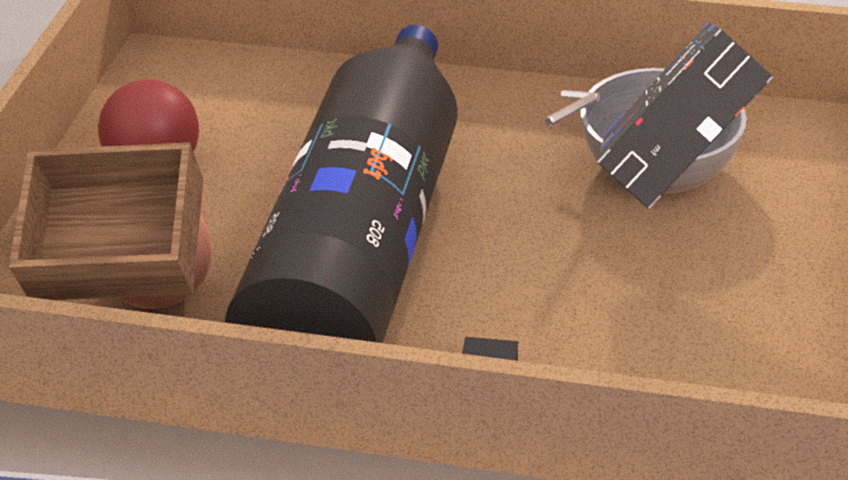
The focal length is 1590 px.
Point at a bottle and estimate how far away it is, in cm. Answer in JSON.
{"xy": [354, 198], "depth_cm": 91.3}
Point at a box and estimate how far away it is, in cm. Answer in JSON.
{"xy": [681, 114], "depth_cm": 82.3}
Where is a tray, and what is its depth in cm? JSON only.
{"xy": [108, 222], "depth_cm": 92.7}
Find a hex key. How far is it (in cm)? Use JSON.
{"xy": [581, 104], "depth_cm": 102.8}
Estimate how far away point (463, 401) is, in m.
0.839
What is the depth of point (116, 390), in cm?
89.0
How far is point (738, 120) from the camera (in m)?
1.045
